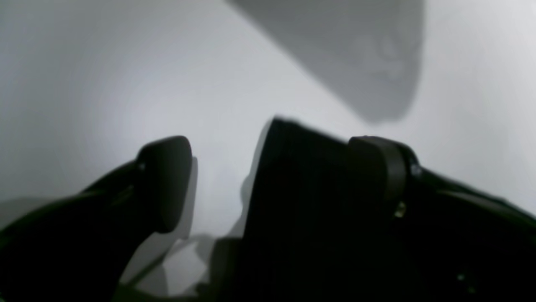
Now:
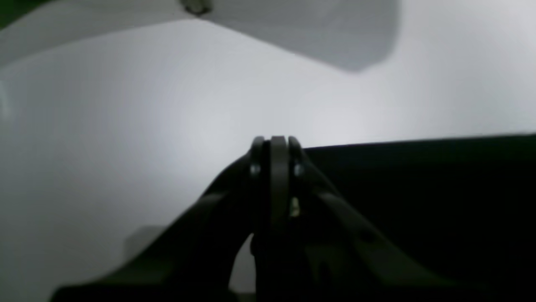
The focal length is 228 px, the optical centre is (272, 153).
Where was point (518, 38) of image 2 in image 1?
[505, 142]
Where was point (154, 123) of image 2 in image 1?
[103, 109]
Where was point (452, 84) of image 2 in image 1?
[454, 169]
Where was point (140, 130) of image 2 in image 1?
[75, 113]
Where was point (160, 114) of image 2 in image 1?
[117, 99]
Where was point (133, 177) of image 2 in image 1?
[35, 186]
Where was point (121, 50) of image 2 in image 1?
out of view
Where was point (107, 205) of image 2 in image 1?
out of view
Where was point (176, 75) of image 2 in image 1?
[160, 53]
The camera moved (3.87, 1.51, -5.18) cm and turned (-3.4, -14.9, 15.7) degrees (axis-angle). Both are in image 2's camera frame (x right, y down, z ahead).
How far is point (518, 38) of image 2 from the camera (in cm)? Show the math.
Same point in image 1: (505, 142)
Lens distortion: too large to triangulate
Depth by eye ≈ 20.4 cm
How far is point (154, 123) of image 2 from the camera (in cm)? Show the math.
Same point in image 1: (103, 109)
Lens distortion: small
Corrected for the turn = (103, 109) rotated by (3.4, 14.9, -15.7) degrees = (174, 136)
Disparity in x = 174 − 154 = 20 px
Pixels from centre = 174 − 272 = -98 px
Depth = (focal length × move right − pixels from centre × move ahead) / disparity = (228 × 3.87 − (-98) × (-5.18)) / 20 = (882.36 − 507.64) / 20 = 374.72 / 20 = 18.7 cm
